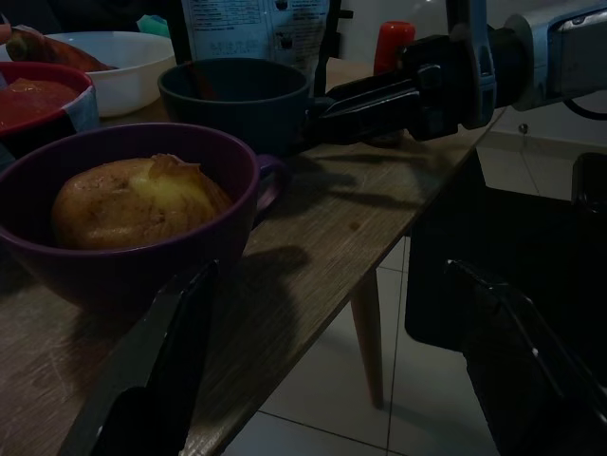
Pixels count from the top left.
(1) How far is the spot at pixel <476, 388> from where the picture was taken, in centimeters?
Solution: 8.7 centimeters
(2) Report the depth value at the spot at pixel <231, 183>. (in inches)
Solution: 7.3 inches
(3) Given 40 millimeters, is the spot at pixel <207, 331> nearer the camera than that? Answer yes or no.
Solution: no
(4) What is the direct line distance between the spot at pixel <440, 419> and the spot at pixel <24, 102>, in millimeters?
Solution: 975 millimeters
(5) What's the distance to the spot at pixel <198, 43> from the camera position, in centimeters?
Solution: 27.7 centimeters
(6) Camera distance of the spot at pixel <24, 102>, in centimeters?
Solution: 22.1 centimeters
